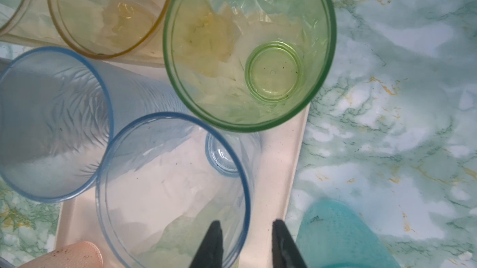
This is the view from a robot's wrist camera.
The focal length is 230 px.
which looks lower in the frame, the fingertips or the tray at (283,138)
The fingertips
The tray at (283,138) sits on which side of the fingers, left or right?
Right
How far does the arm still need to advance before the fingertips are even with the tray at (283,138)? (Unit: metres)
0.140 metres
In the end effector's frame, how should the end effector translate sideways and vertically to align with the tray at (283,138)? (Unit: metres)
0.044 metres right; 0.052 metres down
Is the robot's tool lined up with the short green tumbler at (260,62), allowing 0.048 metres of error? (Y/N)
Y
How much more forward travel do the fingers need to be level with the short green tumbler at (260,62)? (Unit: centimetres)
17.4 centimetres
